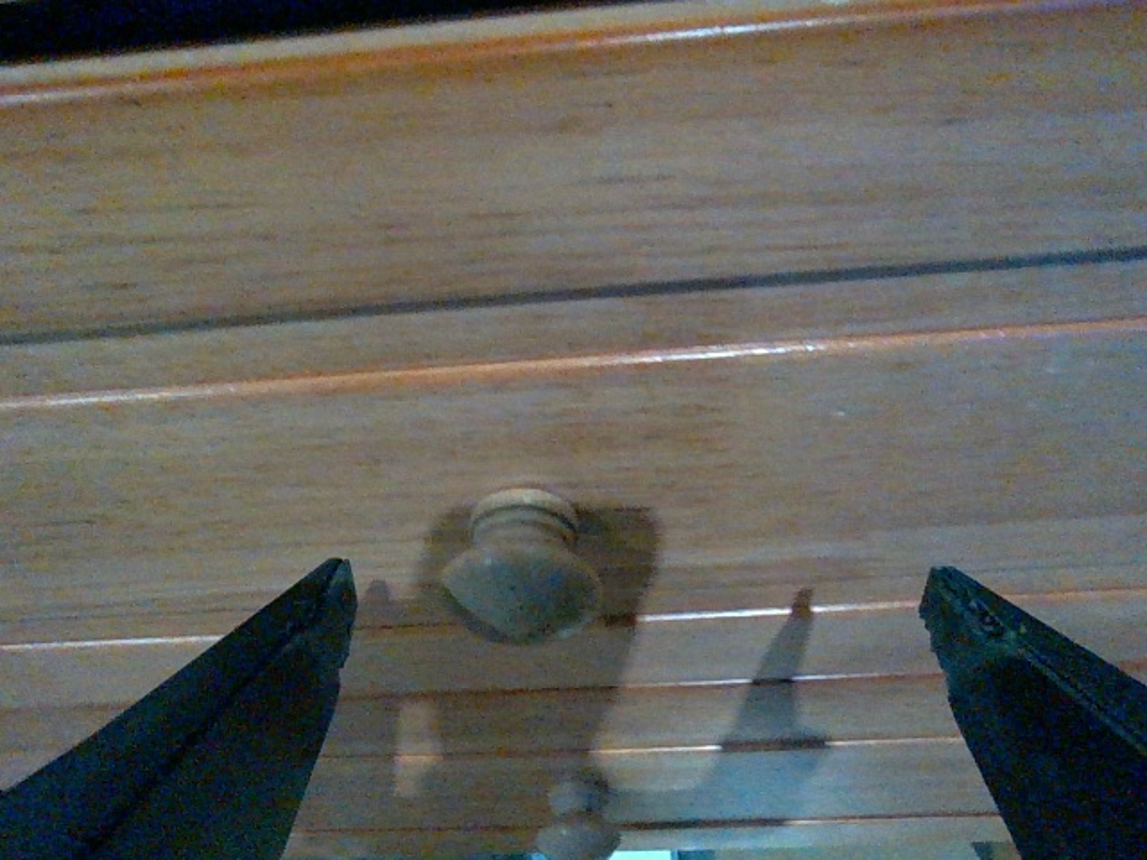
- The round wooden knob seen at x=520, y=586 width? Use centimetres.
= 1.9
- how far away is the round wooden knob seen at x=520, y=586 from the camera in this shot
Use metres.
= 0.101
